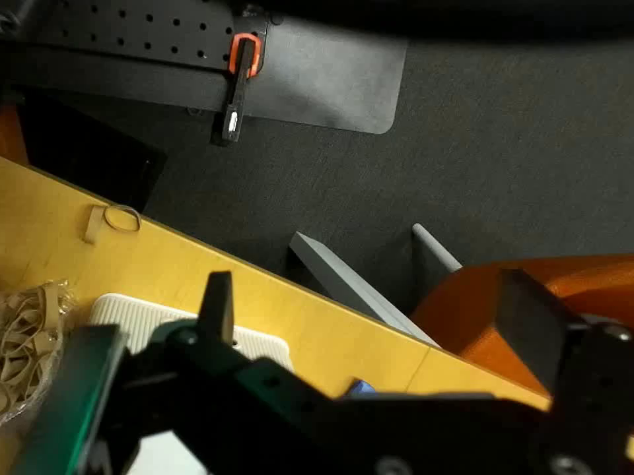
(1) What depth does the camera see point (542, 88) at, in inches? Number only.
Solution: 67.6
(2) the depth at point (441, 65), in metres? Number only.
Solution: 1.616
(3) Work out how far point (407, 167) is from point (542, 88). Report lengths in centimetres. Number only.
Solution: 53.5
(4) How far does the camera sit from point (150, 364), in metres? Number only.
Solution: 0.110
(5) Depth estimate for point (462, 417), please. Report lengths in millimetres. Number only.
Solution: 93
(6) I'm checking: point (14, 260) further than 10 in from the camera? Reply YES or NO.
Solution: YES
